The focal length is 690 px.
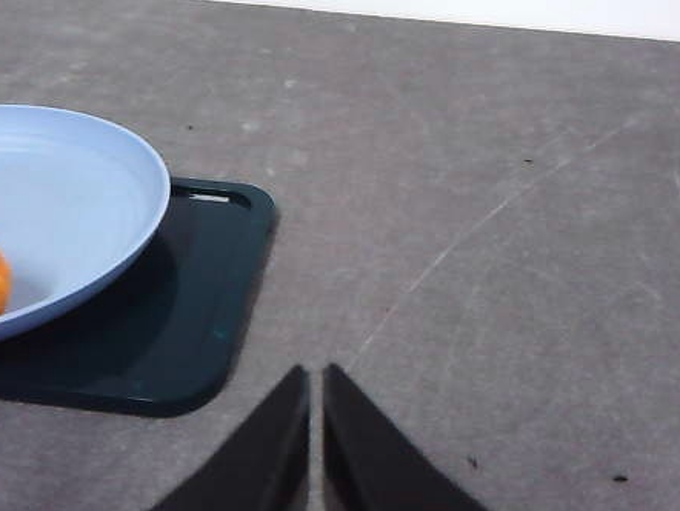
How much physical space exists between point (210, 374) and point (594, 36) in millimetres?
579

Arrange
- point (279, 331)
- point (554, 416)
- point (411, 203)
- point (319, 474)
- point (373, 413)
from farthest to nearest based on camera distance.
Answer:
point (411, 203) > point (279, 331) > point (554, 416) > point (319, 474) > point (373, 413)

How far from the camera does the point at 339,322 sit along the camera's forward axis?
1.043 ft

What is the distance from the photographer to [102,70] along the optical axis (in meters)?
0.531

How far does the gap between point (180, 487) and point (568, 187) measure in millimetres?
398

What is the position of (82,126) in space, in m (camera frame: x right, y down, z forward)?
(-0.145, -0.072, 0.383)

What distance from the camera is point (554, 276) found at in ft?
1.182

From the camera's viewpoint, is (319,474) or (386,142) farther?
(386,142)

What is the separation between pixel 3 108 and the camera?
1.269 feet

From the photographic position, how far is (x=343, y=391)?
10.8 centimetres

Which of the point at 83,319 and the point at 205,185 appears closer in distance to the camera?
the point at 83,319

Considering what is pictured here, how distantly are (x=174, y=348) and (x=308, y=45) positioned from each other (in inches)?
15.59

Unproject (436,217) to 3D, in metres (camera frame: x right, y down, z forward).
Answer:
(0.055, -0.022, 0.397)

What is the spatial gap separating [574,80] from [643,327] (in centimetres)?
31.8

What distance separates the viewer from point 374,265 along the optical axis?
13.98 inches

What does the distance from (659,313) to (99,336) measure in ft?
0.854

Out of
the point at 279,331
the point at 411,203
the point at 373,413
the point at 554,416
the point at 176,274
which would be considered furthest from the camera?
the point at 411,203

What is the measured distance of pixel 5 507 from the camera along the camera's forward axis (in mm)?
231

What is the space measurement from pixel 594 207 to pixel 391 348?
0.186 m

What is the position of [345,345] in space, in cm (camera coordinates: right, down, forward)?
(0.2, 3.9, 30.6)

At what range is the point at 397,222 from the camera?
389 millimetres

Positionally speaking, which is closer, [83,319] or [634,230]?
[83,319]

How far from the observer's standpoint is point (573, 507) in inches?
9.89
